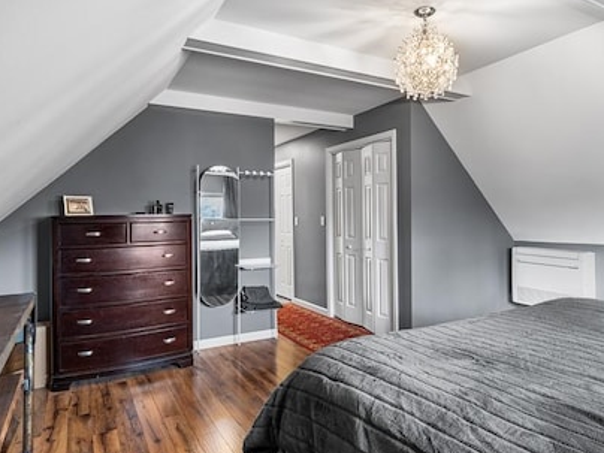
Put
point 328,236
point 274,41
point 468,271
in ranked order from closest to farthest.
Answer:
point 274,41 → point 468,271 → point 328,236

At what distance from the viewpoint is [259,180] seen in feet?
14.8

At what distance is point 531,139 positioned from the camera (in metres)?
3.53

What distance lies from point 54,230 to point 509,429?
3.21 m

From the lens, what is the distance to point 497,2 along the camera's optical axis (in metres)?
2.36

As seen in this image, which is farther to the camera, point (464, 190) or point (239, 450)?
point (464, 190)

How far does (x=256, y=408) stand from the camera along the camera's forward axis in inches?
115

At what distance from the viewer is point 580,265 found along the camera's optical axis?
387 centimetres

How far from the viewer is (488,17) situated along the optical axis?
253 centimetres

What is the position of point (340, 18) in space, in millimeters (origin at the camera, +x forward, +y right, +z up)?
(2639, 241, 1287)

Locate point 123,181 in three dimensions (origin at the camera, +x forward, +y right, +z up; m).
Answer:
(3.91, -1.56, 0.40)

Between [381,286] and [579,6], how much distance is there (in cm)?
301

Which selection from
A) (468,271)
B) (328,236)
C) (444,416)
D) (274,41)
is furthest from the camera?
(328,236)

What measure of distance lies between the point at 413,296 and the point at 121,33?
3342 mm

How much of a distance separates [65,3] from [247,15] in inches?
70.0

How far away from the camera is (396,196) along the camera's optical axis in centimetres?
427

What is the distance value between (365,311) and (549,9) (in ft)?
11.0

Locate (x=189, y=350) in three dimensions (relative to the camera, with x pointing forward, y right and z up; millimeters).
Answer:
(3693, -933, -1035)

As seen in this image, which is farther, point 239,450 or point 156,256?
point 156,256

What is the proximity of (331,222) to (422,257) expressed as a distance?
1510 millimetres

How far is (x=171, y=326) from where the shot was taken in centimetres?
362

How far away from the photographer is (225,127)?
14.1 ft

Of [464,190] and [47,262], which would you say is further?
[464,190]
